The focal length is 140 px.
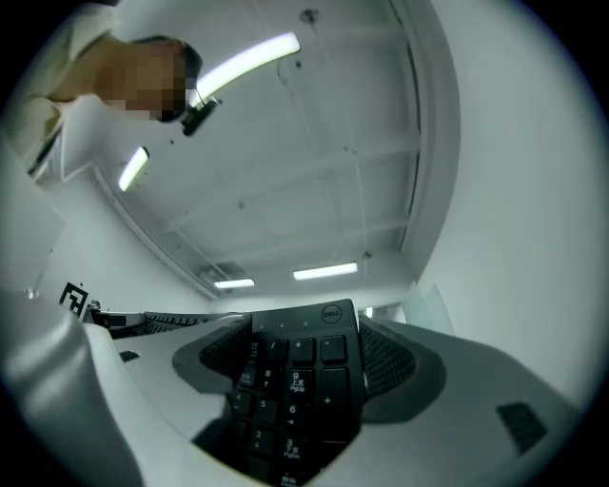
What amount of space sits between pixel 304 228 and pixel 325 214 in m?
0.506

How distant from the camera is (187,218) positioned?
7.851 ft

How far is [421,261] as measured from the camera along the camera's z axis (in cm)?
214.0

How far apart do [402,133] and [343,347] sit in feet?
7.942

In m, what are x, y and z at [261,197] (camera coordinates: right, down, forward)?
(-0.712, -0.831, 2.321)

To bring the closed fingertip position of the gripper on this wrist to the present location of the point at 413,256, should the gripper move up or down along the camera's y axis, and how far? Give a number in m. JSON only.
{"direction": "down", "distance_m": 0.149}

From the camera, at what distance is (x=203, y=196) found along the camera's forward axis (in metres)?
2.255

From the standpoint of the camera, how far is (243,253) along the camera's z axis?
10.454 ft

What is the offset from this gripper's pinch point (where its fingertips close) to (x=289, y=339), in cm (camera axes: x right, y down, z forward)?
(-0.3, 1.7, -0.9)

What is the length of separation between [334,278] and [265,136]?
293.6 cm

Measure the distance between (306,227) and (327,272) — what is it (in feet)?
3.055

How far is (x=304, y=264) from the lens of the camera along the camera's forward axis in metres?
3.495

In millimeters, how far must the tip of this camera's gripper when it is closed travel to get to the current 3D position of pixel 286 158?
2180

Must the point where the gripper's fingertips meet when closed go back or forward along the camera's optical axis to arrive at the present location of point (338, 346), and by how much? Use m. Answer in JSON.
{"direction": "back", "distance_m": 0.022}

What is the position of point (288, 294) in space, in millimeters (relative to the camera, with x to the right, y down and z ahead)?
(-331, 1122, 3230)

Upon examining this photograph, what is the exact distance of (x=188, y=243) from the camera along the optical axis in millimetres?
2838

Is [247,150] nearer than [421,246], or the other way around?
[247,150]

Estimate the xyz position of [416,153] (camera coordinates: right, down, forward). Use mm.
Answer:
(1653, -1354, 1559)

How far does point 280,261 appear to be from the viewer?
347.9 centimetres

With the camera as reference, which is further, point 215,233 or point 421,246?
point 215,233

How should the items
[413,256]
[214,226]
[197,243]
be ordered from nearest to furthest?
1. [413,256]
2. [214,226]
3. [197,243]

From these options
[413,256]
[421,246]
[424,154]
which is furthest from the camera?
[413,256]

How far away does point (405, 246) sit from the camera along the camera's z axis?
8.823 ft

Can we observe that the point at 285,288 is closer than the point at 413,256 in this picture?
No

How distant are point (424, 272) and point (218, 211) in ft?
12.422

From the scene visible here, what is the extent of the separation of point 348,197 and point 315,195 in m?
0.548

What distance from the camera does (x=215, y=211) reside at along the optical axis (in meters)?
2.518
